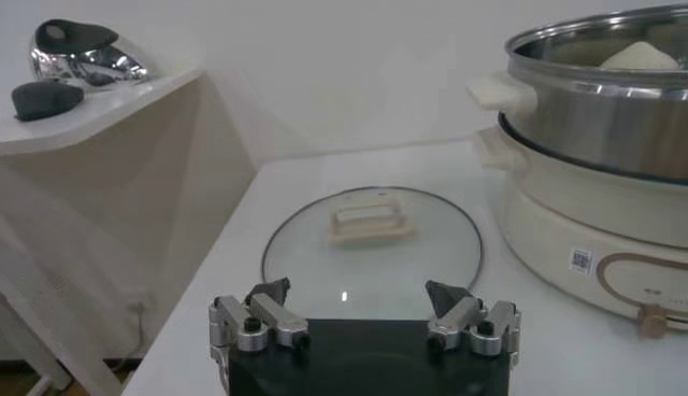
(1) How much farther from the viewer is the cover near (371, 248) than the steamer near (602, 118)?
A: 410 millimeters
B: 103 millimeters
C: 52 millimeters
D: 206 millimeters
Solution: D
(2) Which one is deeper in the image, the spot at (569, 230) or the spot at (233, 75)?
A: the spot at (569, 230)
B: the spot at (233, 75)
Solution: B
(3) Find which of the spot at (455, 52) and the spot at (23, 220) lies farther from the camera.
A: the spot at (23, 220)
B: the spot at (455, 52)
Solution: A
(4) What's the z-distance of the spot at (597, 258) from the camera?
A: 303 millimeters
B: 96 millimeters
C: 170 millimeters
D: 54 millimeters
Solution: A
(5) Give me the depth of the spot at (353, 171).
A: 651 millimeters
B: 341 millimeters
Solution: A
(6) How far does the spot at (153, 277) lie from the point of view of this shot?
A: 985 millimeters
B: 696 millimeters
C: 492 millimeters
Solution: A
(7) How far does the steamer near (602, 118) sit from the spot at (153, 277)?
A: 1067 millimeters
B: 724 millimeters
C: 1572 millimeters
D: 492 millimeters
Solution: A
